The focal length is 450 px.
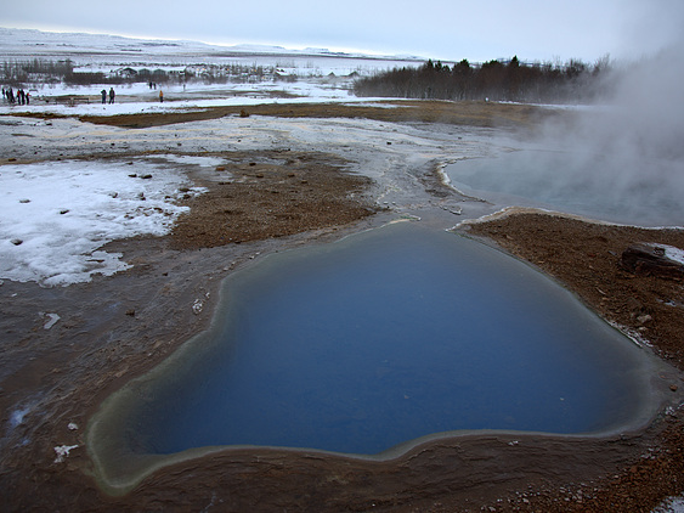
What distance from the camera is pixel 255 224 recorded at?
7.39 metres

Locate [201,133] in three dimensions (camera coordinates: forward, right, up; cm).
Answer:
(1612, -508, 444)

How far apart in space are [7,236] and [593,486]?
739 cm

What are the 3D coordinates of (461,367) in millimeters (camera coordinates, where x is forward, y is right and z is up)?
(4233, 1116, -1042)

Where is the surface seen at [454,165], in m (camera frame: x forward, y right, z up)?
(13.08, 3.27, 2.63)

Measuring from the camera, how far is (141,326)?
4588mm

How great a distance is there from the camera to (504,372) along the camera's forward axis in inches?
166

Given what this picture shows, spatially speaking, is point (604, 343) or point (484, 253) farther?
point (484, 253)

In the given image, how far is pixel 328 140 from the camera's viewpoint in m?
15.9

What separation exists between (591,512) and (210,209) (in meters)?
6.83

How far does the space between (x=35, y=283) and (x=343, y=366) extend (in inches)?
150

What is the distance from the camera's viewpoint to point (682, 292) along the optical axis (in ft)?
18.8

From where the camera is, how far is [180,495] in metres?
2.85

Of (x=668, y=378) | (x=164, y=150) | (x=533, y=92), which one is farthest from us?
(x=533, y=92)

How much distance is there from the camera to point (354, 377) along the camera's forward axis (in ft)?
13.2

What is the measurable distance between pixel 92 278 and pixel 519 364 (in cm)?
492

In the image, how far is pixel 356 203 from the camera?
28.7 feet

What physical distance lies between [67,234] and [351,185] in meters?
5.65

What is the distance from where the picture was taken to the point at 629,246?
21.5 feet

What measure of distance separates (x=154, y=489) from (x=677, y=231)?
29.6ft

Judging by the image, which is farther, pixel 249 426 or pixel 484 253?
pixel 484 253

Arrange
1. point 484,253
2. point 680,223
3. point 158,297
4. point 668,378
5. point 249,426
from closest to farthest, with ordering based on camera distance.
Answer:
point 249,426, point 668,378, point 158,297, point 484,253, point 680,223

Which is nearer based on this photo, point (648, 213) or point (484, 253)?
point (484, 253)
